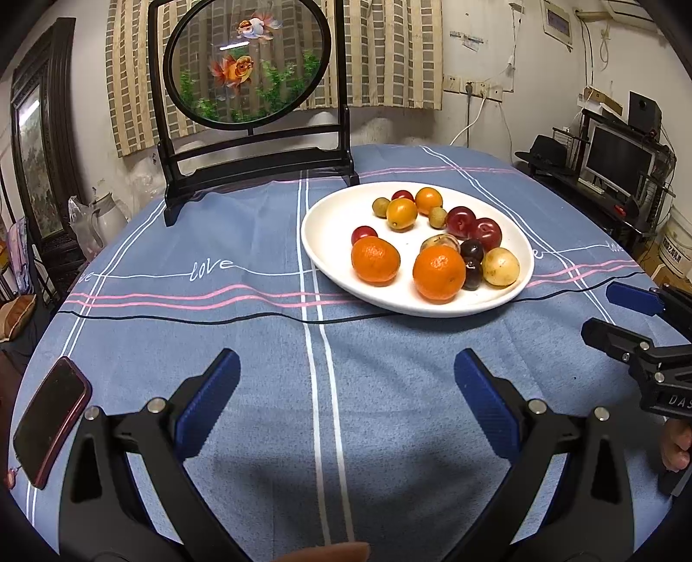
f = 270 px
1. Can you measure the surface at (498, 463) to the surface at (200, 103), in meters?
Best guess: 0.600 meters.
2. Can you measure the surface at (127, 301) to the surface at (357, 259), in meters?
Best guess: 0.270 meters.
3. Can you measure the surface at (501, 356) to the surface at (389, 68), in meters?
Best guess: 0.992 meters.
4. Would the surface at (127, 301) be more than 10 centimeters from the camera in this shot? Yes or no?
Yes
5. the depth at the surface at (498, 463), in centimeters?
It's about 11.6 centimeters away.
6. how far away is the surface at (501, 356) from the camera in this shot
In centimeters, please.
18.1 centimeters.
